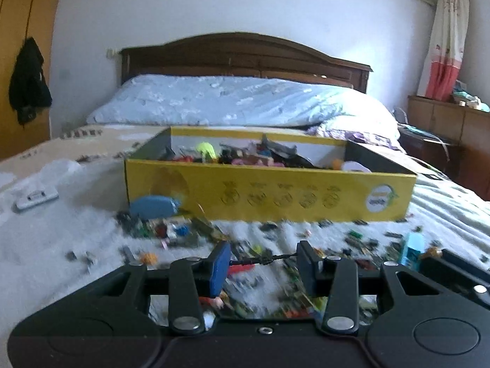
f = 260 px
How wide is the blue oval toy, for grasping purposes?
=> 3.5 cm
